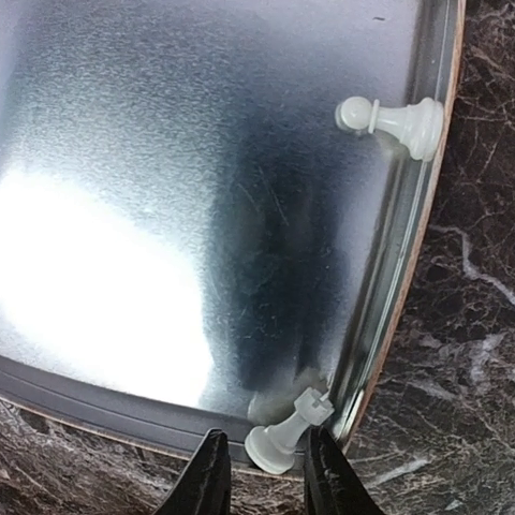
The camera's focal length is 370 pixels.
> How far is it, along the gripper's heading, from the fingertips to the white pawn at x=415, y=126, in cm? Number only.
2.0
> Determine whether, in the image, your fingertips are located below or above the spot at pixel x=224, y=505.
above
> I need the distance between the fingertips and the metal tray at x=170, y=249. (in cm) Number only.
6.1
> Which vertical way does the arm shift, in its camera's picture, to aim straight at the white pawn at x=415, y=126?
up
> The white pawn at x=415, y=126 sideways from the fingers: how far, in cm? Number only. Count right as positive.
3.4
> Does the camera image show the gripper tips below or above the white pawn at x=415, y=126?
below
